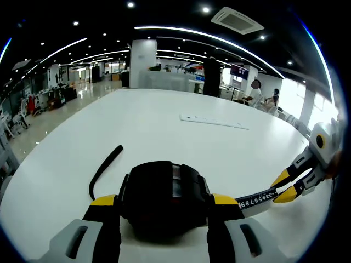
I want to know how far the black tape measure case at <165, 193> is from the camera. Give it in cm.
7.0 centimeters.
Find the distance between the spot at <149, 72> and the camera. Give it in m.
0.889 meters.
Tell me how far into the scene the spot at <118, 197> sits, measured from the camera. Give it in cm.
8.7 centimeters.
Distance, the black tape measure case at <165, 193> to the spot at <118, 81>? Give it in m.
6.418 meters.
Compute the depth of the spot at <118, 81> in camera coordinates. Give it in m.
5.098 meters.
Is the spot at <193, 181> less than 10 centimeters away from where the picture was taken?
Yes.
